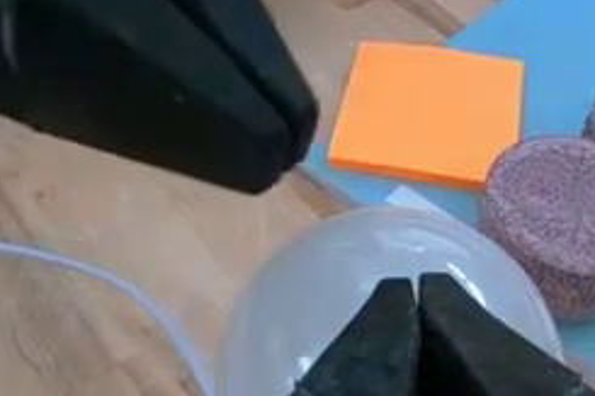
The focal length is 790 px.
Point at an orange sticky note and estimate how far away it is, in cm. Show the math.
Location: (428, 127)
Edges: (344, 100), (521, 128)
Size in the image = √((521 − 344)² + (128 − 100)²) = 179 px
Physical size ≈ 7.7 cm
Distance from the camera = focal length × physical size ÷ size in the image = 790 × 7.7 ÷ 179 = 34.0 cm
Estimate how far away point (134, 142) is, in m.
0.098
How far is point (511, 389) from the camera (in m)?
0.073
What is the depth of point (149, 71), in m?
0.092
